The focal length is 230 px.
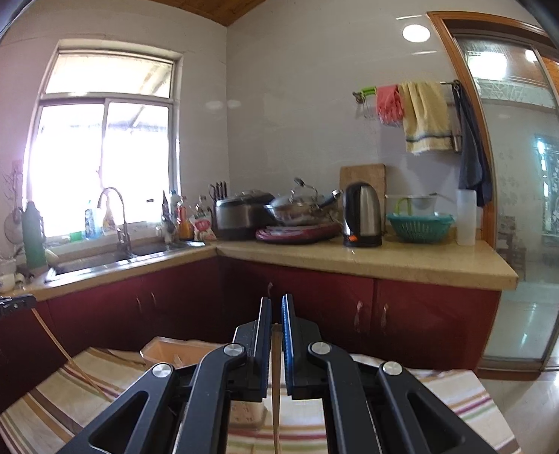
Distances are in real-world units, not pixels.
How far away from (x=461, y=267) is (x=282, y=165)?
1212mm

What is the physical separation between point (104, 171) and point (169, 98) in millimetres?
759

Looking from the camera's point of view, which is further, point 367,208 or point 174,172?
point 174,172

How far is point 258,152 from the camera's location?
158.8 centimetres

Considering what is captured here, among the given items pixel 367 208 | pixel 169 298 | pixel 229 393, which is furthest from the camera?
pixel 169 298

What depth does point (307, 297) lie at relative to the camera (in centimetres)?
72.8

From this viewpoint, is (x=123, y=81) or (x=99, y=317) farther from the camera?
(x=123, y=81)

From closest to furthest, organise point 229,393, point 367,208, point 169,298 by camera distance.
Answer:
point 229,393 → point 367,208 → point 169,298

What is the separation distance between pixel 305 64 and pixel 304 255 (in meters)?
1.272

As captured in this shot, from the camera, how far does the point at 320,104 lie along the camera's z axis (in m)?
1.219

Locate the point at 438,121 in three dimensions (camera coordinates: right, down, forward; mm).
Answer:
(693, -482, 753)

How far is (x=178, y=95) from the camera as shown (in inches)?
56.21

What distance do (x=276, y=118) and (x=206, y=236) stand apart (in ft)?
2.968

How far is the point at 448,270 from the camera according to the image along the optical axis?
0.439m

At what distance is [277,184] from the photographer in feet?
4.924

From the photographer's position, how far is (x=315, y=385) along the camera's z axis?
0.062 meters

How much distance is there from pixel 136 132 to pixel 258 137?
0.887m

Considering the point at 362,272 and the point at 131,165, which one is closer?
the point at 362,272

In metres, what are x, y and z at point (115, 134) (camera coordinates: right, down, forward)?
(-1.085, -0.652, 1.170)

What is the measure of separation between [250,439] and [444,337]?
1.794ft

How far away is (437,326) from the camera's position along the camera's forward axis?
1.545ft

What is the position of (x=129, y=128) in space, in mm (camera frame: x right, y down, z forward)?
(-1029, -713, 1248)

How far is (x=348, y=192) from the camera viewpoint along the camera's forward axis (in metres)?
0.751
